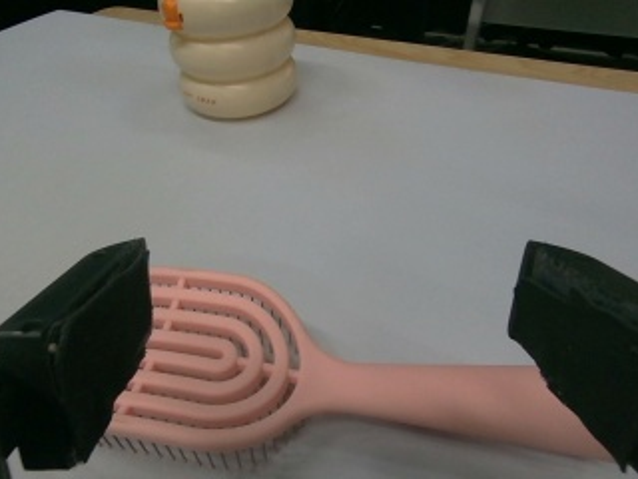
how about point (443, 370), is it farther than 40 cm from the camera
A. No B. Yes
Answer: A.
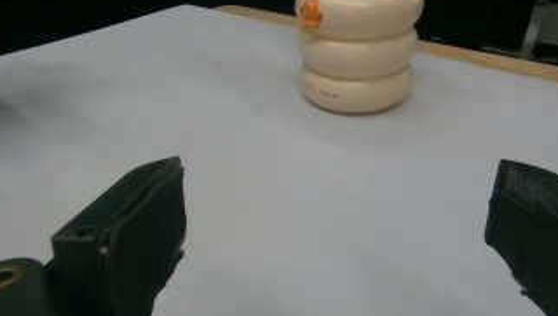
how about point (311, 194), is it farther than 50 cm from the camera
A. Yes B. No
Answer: B.
